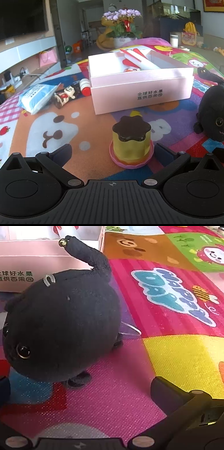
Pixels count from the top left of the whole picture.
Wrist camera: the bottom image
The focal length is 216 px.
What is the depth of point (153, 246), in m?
0.431
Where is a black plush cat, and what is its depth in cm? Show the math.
Pixel: (61, 329)
Edges: (29, 286), (108, 352)
Span in pixels = sqrt((108 - 29)**2 + (352 - 286)**2) = 103 px
Real span ~ 5.9 cm
Distance = focal length * real span / span in pixels = 216 * 5.9 / 103 = 12.4 cm
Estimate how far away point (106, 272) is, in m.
0.139
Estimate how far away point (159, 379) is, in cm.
11.4
